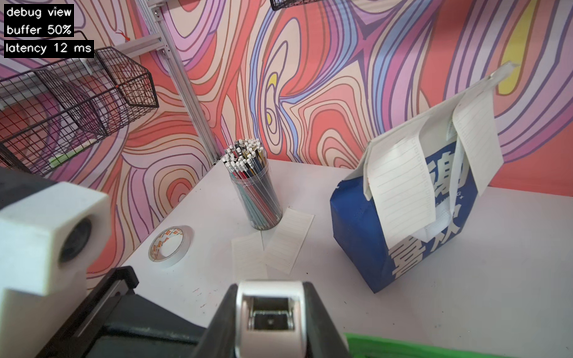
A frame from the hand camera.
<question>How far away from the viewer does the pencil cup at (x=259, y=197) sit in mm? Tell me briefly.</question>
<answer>Depth: 424mm.</answer>
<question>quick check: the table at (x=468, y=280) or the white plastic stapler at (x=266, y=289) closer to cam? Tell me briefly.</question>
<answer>the white plastic stapler</answer>
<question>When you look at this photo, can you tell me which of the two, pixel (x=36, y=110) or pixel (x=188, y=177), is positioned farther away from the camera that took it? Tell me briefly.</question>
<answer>Pixel (x=188, y=177) is further.</answer>
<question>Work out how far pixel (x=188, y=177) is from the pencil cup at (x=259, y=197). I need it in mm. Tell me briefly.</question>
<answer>About 404mm.</answer>
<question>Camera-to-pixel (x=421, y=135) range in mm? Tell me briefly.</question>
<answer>Around 244mm.</answer>
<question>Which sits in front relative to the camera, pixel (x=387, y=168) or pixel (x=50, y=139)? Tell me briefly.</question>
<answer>The closer one is pixel (x=387, y=168).</answer>
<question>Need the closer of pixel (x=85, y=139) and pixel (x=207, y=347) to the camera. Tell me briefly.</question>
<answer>Pixel (x=207, y=347) sits closer.</answer>
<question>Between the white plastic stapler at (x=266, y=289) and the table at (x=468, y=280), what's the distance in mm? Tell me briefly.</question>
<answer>408mm or so.</answer>
